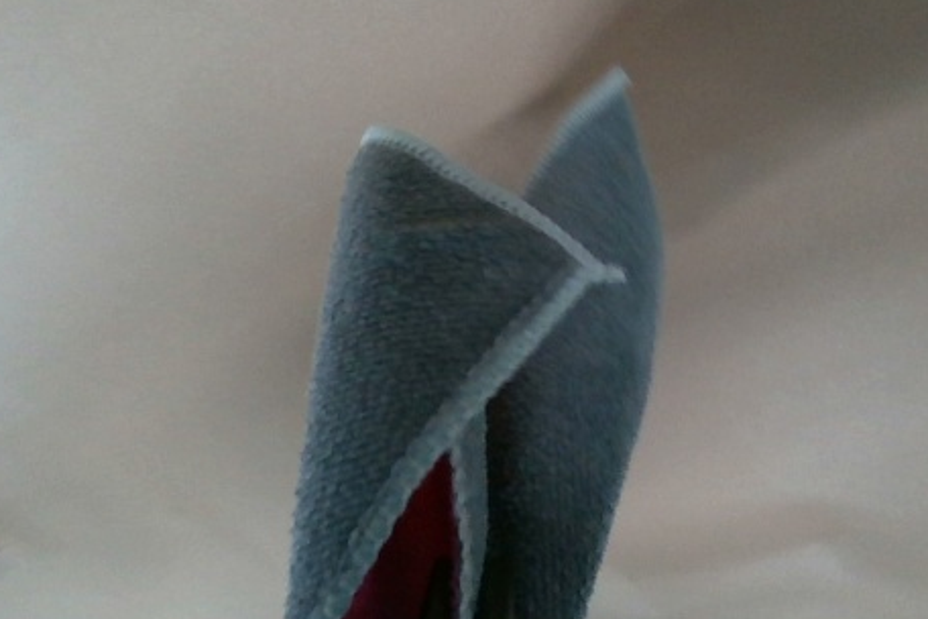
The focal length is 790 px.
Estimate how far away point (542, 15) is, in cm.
35.4
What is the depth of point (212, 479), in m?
0.665
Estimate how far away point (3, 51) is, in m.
0.413
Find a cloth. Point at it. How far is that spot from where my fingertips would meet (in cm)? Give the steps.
Where the fingertips would meet: pixel (478, 605), depth ≈ 16.4 cm
Cloth: pixel (481, 375), depth ≈ 16.4 cm
Ahead = object depth − fingertip depth = 16.4 − 16.4 = 0.0 cm
Right of the fingertips ≈ 0.1 cm
Down from the fingertips ≈ -4.8 cm
Straight-line distance = √(ahead² + right² + down²) = √(0.0² + 0.1² + (-4.8)²) = 4.8 cm
